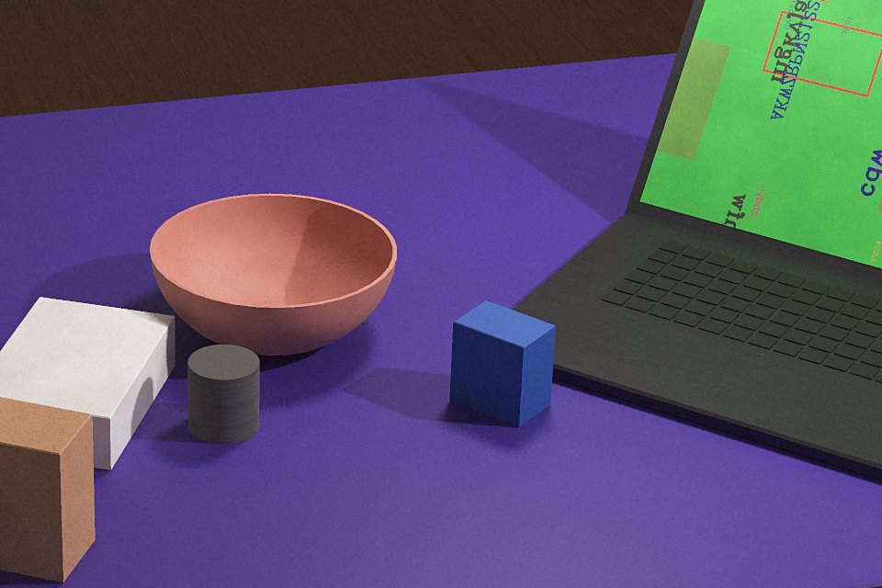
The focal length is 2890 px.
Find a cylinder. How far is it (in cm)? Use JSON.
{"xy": [223, 393], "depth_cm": 186.3}
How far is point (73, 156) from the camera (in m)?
2.250
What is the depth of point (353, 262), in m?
2.047
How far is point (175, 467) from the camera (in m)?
1.854
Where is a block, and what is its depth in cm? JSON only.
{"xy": [502, 363], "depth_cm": 190.1}
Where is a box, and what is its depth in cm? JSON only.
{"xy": [90, 366], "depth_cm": 188.4}
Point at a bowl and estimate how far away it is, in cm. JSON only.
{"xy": [273, 270], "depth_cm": 206.4}
